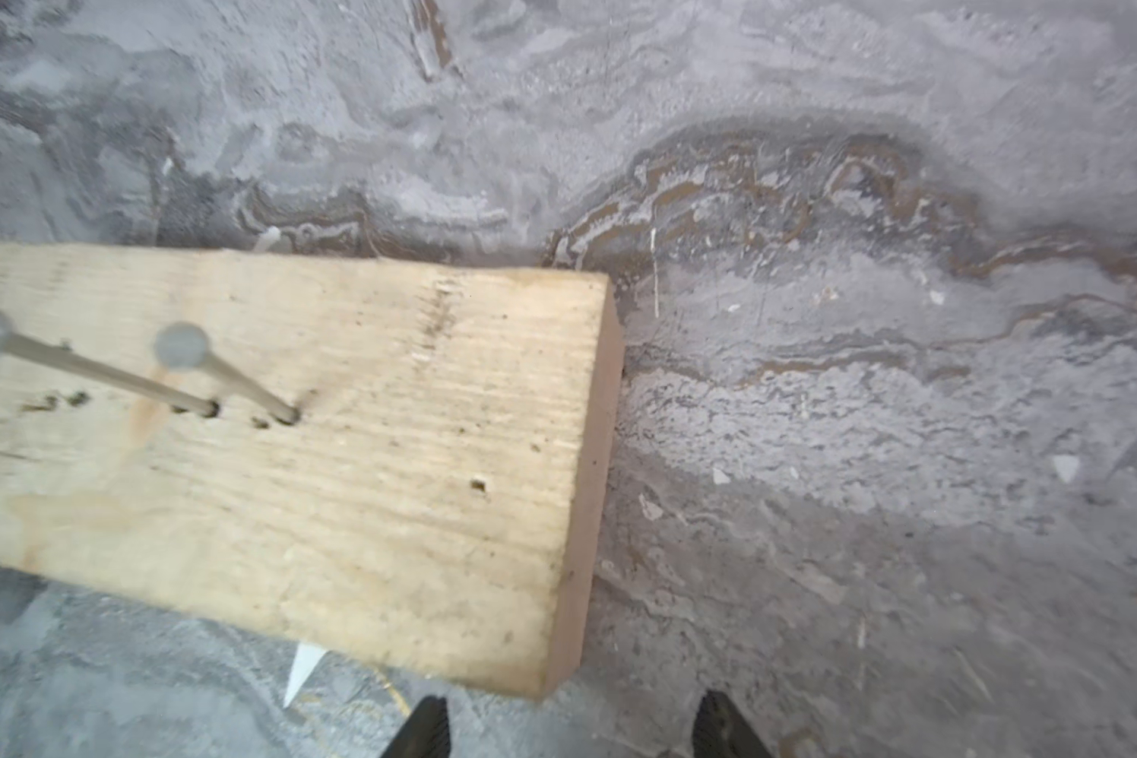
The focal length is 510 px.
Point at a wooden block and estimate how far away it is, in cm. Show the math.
Location: (391, 531)
Edge pixels: (215, 618), (269, 255)
Apparent size = sqrt((269 - 215)^2 + (618 - 255)^2) = 367 px
Actual size: about 8.1 cm
Distance from the camera = focal length * actual size / apparent size = 510 * 8.1 / 367 = 11.3 cm
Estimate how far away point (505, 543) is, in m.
0.10
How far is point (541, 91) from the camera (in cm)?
17.1
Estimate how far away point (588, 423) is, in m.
0.11
